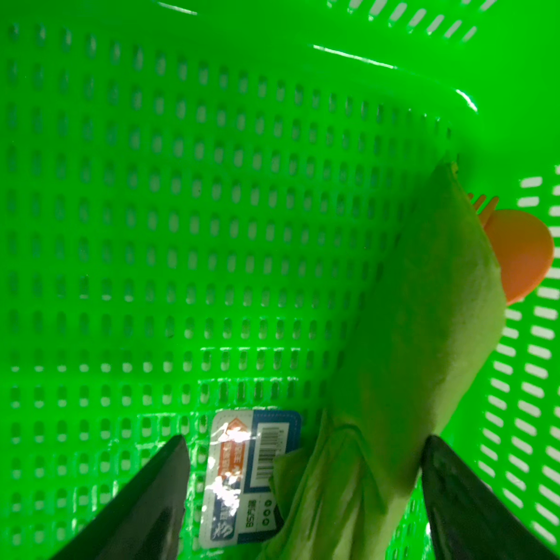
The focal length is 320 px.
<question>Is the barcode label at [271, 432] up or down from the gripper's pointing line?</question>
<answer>Down.</answer>
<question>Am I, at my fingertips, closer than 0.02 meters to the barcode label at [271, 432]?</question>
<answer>No.</answer>
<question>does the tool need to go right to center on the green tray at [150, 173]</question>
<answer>No.</answer>
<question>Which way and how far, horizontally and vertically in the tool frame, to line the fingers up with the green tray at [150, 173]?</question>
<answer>0.050 meters to the left; 0.070 meters up.</answer>
